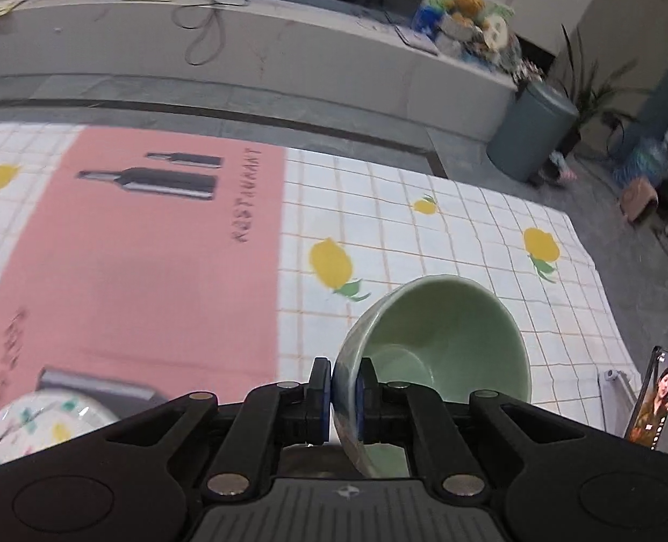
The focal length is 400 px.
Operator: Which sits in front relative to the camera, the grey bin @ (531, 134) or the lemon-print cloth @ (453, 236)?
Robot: the lemon-print cloth
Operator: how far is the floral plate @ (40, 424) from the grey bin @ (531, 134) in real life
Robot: 158.4 centimeters
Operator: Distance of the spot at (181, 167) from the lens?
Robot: 43.5 centimeters
